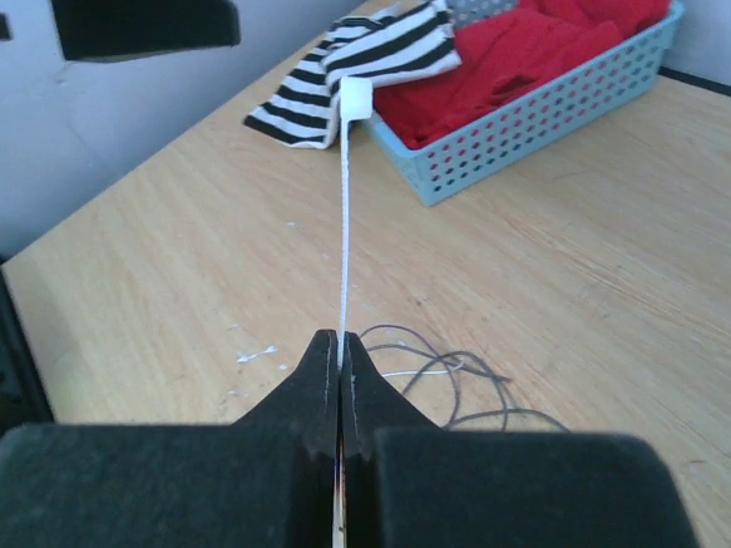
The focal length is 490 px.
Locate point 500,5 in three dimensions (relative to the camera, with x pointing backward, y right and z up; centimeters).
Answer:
(-59.0, 16.1, 31.9)

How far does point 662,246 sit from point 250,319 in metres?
0.377

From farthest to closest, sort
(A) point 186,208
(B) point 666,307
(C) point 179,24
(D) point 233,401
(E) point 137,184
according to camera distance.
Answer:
(E) point 137,184 > (A) point 186,208 > (D) point 233,401 > (B) point 666,307 > (C) point 179,24

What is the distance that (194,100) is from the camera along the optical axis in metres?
0.755

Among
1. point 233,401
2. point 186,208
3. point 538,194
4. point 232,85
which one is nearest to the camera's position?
point 233,401

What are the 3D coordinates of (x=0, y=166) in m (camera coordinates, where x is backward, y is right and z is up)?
(-0.641, -0.486, 0.144)

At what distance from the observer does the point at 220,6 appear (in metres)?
0.158

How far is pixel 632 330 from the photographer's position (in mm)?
383

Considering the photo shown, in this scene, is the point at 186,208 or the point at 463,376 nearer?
the point at 463,376

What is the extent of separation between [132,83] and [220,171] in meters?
0.199

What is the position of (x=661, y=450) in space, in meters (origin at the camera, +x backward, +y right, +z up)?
(-0.331, 0.200, -0.119)

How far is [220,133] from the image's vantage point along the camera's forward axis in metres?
0.691

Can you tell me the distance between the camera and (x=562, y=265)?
16.96 inches

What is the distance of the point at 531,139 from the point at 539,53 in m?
0.092

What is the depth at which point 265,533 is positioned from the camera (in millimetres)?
32

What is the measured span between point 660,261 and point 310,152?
0.398m

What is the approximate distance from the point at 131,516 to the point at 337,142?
1.984 ft

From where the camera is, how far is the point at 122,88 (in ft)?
2.236

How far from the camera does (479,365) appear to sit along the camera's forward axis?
0.399 meters

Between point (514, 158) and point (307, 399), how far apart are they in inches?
18.39

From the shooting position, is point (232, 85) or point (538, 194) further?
point (232, 85)

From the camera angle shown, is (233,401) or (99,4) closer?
(99,4)

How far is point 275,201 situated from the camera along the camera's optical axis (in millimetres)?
577
